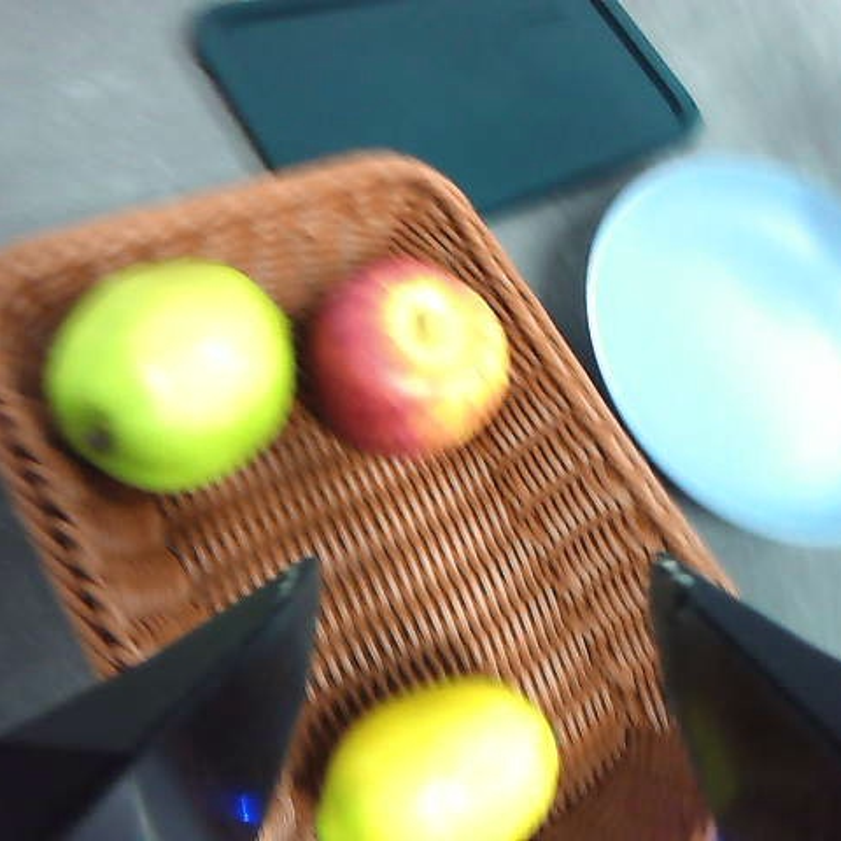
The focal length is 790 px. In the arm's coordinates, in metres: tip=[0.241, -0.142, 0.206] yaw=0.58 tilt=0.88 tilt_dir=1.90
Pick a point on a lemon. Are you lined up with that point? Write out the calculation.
Lemon: pixel (438, 763)
Where the gripper would land if lowered straight down: (359, 730)
Error right in the image ~ 0.024 m
Error up in the image ~ -0.010 m
Image right, in the arm's axes = (cos(yaw), sin(yaw)) = (cos(0.58), sin(0.58)) = (0.836, 0.548)
Image up, in the arm's axes = (-sin(yaw), cos(yaw)) = (-0.548, 0.836)
Move = error right * image right + error up * image up = 0.024 * (0.836, 0.548) + (-0.010) * (-0.548, 0.836) = (0.026, 0.005) m
Target = tip + move = (0.241, -0.142) + (0.026, 0.005) = (0.267, -0.137) m
Distance to move = sqrt(0.026**2 + 0.005**2) = 0.026 m
Lined up (within 0.02 m)? 0.026 >= 0.02, so no
